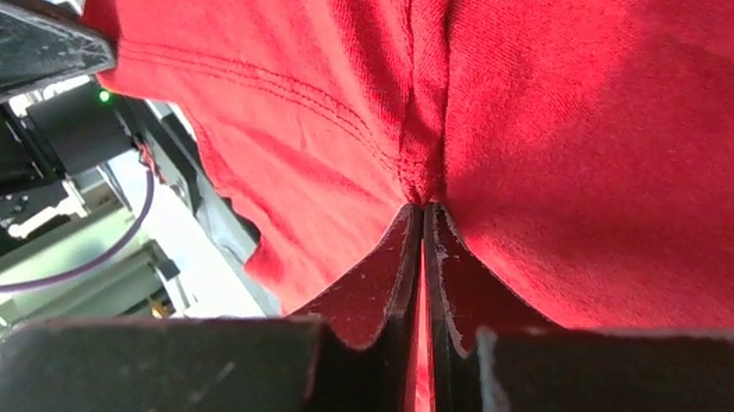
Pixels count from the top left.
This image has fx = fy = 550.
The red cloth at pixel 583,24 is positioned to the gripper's right.
